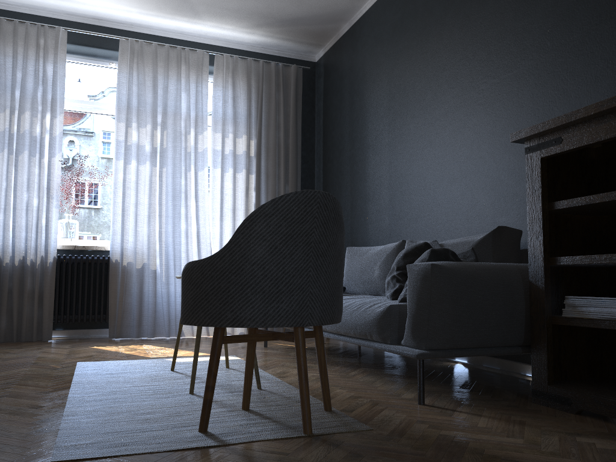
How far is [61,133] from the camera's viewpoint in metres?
4.75

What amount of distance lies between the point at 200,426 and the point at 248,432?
163 mm

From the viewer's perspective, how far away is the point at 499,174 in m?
3.11

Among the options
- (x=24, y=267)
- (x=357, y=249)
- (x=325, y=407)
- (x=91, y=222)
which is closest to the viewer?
(x=325, y=407)

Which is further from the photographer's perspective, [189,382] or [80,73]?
[80,73]

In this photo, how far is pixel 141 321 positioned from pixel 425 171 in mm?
2848

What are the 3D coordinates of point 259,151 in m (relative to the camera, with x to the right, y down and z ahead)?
(-0.49, -0.88, 5.35)

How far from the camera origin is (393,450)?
5.26 ft

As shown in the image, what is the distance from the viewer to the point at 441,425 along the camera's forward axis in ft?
6.22

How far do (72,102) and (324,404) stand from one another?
4.30 m

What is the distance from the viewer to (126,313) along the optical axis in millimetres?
4817

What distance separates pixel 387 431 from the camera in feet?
5.93

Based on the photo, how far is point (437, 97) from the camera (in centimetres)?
372

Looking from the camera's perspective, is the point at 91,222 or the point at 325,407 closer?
the point at 325,407

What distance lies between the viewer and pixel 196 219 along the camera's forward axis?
16.5 ft

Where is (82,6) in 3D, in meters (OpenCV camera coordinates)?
(-2.05, -2.12, 4.85)

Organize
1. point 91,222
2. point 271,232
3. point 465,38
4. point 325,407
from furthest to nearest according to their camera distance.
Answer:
point 91,222
point 465,38
point 325,407
point 271,232

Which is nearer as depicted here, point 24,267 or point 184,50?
point 24,267

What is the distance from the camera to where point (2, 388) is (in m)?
2.50

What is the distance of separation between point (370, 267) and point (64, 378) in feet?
6.62

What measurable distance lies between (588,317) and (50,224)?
420 centimetres

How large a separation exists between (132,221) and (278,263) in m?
3.51

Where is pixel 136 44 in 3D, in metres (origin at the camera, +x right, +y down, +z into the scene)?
(-1.62, -1.84, 5.03)
